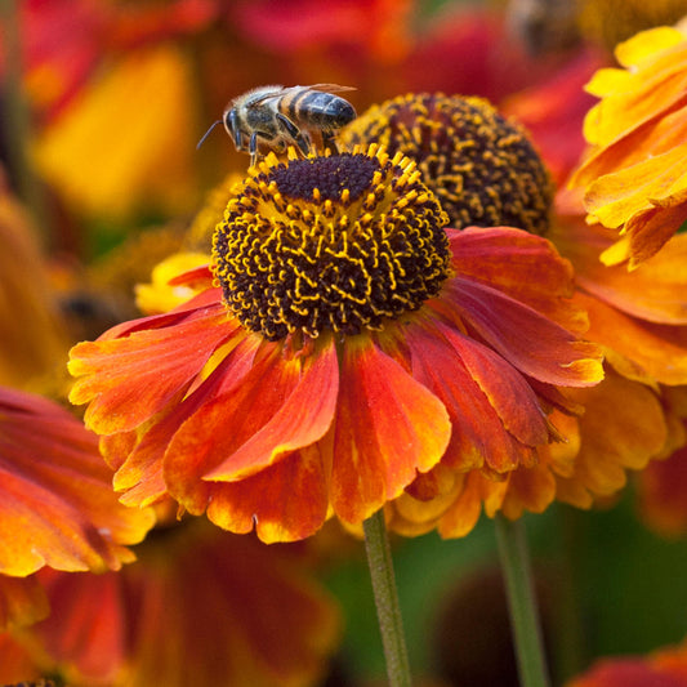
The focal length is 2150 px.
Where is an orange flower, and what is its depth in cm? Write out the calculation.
Position in the image: (337, 352)
Edge pixels: (89, 425), (569, 286)
Size in the image = √((569 - 89)² + (425 - 286)²) = 500 px
Actual size ≈ 4.3 cm
Distance = focal length · actual size / size in the image = 2150 · 4.3 / 500 = 18.5 cm
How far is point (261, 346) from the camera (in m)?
0.189
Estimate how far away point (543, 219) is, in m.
0.213
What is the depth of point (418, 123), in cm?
21.0
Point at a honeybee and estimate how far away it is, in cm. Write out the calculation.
Position in the image: (286, 119)
Edge pixels: (203, 137), (353, 110)
Size in the image = √((353 - 203)² + (137 - 110)²) = 152 px
Actual size ≈ 1.4 cm
Distance = focal length · actual size / size in the image = 2150 · 1.4 / 152 = 19.8 cm
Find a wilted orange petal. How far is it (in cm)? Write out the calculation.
Position in the image: (380, 432)
Edge pixels: (370, 514), (389, 357)
Size in the image = √((389 - 370)² + (514 - 357)²) = 158 px
Actual size ≈ 1.3 cm
Distance = focal length · actual size / size in the image = 2150 · 1.3 / 158 = 17.7 cm
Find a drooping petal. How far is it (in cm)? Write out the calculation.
Position in the image: (259, 447)
Edge pixels: (213, 520), (331, 342)
Size in the image = √((331 - 213)² + (520 - 342)²) = 214 px
Actual size ≈ 1.8 cm
Distance = focal length · actual size / size in the image = 2150 · 1.8 / 214 = 18.1 cm
